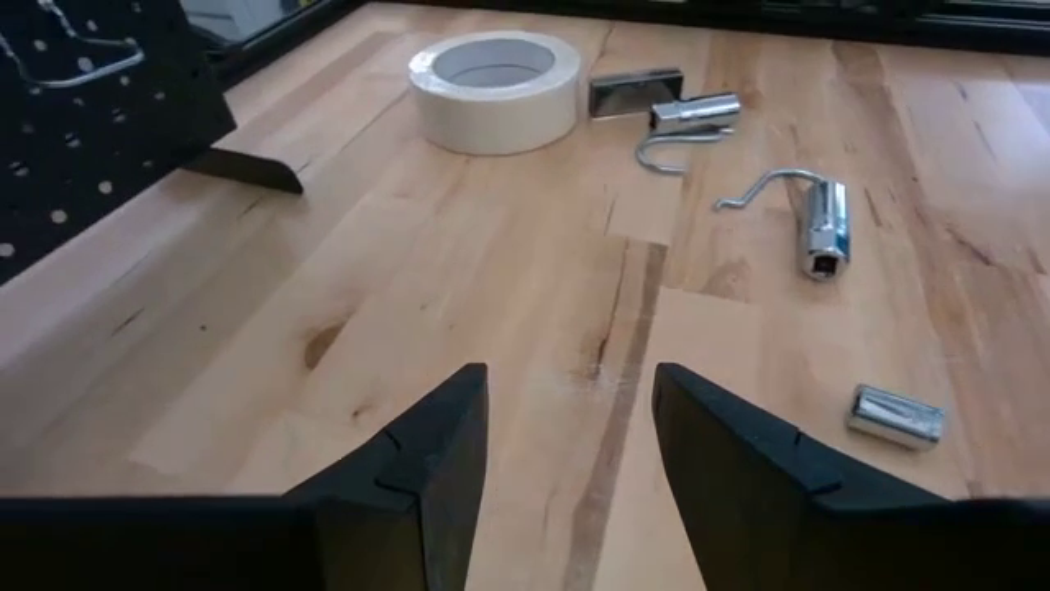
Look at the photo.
the roll at pixel <491, 69> to the short socket at pixel <898, 416> dist: 33 centimetres
